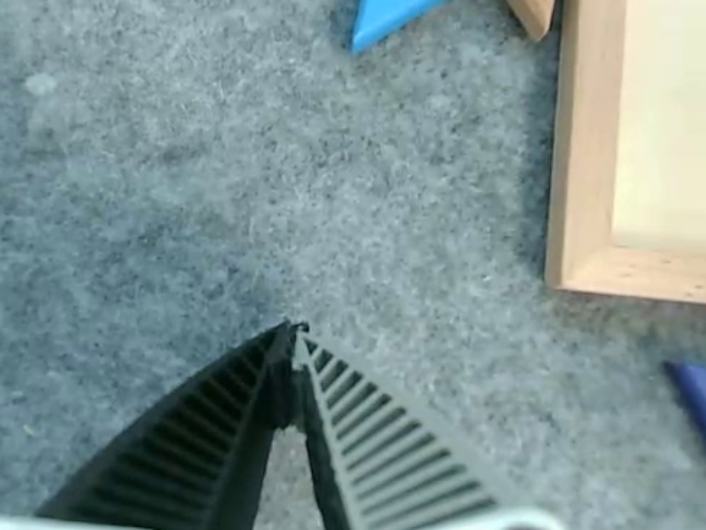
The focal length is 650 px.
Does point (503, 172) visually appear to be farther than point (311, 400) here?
Yes

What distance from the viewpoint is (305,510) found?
0.13 m

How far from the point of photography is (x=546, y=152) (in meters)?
0.14

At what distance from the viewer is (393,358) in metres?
0.14

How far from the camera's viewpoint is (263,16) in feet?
0.44

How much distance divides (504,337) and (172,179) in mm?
76

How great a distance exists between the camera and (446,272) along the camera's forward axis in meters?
0.14

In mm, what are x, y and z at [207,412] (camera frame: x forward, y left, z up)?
(101, 23, -23)

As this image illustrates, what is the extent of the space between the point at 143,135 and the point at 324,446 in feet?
0.25

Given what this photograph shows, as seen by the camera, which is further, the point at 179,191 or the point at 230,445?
the point at 179,191

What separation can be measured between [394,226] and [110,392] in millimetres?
67

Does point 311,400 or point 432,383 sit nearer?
point 311,400

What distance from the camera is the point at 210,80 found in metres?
0.13

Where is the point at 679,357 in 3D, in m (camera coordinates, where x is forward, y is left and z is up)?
(0.141, -0.068, -0.019)

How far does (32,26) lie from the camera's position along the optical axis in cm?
13.0

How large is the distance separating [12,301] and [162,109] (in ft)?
0.16

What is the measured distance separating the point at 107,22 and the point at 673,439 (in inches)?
5.72

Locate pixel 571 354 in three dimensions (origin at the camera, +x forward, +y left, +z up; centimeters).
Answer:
(13.9, -4.5, -1.8)

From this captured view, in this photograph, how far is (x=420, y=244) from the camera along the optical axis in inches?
5.39

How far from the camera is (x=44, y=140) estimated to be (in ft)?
0.43

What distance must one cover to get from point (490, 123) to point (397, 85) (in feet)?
0.07
